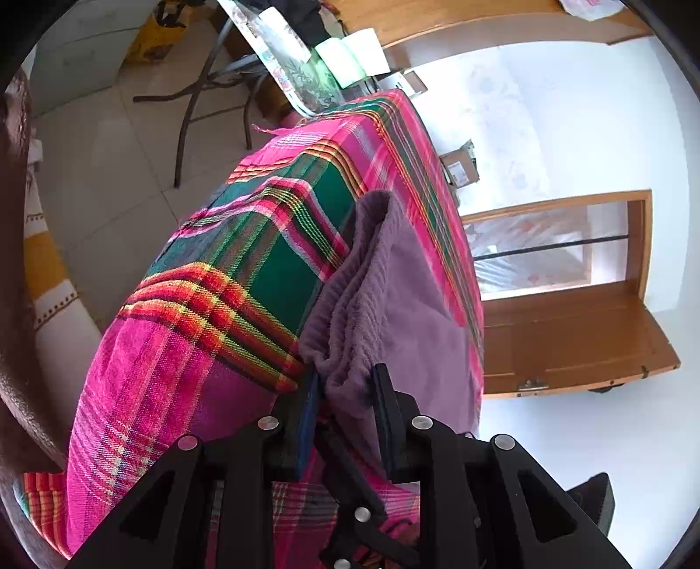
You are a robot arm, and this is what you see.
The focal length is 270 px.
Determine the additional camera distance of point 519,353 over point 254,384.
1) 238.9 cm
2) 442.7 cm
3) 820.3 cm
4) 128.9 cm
4

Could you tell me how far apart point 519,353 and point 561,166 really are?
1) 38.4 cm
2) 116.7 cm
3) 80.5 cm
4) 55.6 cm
2

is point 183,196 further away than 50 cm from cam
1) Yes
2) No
1

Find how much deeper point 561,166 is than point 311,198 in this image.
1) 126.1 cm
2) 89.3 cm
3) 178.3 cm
2

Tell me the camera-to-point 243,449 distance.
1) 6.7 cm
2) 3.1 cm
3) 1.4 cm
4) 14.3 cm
1

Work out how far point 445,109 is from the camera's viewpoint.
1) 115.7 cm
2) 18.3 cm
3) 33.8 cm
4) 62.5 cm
1

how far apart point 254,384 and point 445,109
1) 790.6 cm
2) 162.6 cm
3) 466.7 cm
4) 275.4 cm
2

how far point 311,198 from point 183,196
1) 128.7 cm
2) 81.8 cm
2

